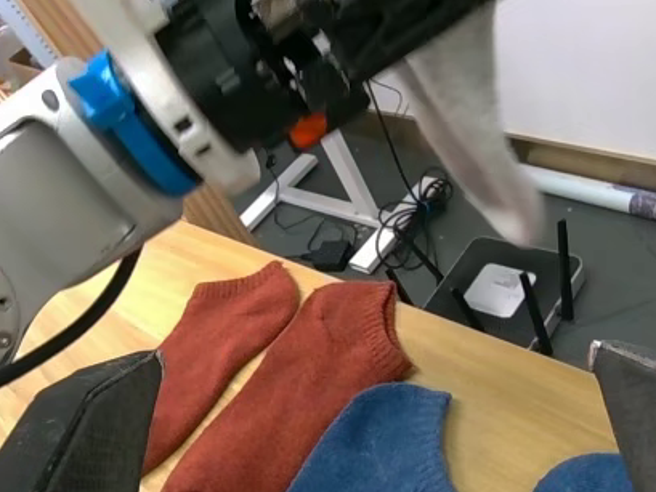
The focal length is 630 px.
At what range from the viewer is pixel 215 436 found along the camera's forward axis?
1.192 feet

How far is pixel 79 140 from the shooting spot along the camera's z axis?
0.616 ft

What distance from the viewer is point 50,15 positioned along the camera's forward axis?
0.494 meters

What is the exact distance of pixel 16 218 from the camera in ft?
0.630

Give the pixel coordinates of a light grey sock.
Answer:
(469, 125)

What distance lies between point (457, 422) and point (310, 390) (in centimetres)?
9.4

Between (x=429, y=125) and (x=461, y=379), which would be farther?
(x=461, y=379)

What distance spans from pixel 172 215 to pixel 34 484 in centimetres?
15.7

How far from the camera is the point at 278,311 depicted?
1.424 feet

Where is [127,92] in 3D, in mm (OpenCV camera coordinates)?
(-58, -45, 186)

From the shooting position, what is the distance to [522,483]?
10.93 inches

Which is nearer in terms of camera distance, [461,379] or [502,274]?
[461,379]

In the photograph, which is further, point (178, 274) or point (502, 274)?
point (502, 274)

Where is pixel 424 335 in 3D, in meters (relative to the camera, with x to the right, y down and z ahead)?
(0.057, 0.053, 0.366)

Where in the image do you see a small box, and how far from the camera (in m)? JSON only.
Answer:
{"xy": [504, 287], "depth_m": 1.103}

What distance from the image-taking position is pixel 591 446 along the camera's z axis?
0.275 metres

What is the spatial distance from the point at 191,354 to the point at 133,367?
0.353m

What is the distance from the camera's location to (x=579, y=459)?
10.51 inches

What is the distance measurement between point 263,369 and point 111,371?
1.026ft
